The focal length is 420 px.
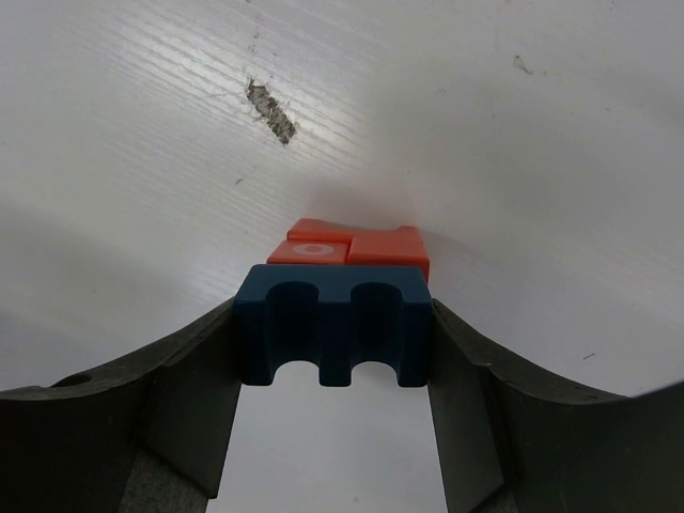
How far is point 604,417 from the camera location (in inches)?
1.71

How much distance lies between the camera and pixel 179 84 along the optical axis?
0.194 metres

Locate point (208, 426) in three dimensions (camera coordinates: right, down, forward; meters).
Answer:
(-0.036, 0.044, 0.105)

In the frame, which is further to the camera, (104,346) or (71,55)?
(104,346)

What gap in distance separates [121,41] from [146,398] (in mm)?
182

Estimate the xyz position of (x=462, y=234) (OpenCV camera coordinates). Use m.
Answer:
(0.055, -0.009, 0.207)

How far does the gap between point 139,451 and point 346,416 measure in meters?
0.182

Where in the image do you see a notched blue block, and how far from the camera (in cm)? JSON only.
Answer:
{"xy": [333, 321], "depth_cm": 12.5}

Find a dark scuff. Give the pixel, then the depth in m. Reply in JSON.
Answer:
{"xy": [273, 112], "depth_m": 0.195}

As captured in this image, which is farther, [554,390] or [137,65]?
[137,65]

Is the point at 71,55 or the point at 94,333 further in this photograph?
the point at 94,333

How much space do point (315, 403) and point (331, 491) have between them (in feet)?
0.208

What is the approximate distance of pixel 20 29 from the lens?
191 mm

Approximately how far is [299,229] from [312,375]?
90mm

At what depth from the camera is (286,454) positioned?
0.250 metres

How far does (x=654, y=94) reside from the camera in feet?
0.605

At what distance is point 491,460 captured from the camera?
0.074 meters

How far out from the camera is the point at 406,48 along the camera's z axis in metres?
0.185

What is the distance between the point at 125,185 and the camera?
0.209 meters
